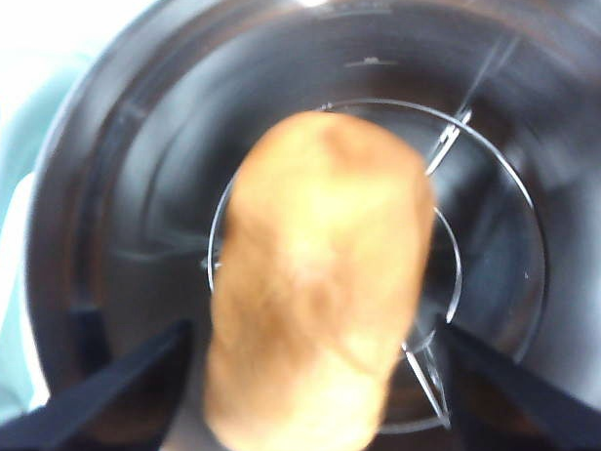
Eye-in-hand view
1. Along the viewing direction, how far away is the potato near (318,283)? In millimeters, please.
about 96 millimeters
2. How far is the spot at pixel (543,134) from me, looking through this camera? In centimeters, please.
about 13.5 centimeters
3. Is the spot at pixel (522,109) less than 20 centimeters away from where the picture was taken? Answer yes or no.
yes
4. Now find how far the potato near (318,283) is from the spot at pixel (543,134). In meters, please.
about 0.091 meters
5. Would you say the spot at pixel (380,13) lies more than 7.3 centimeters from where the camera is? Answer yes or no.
yes
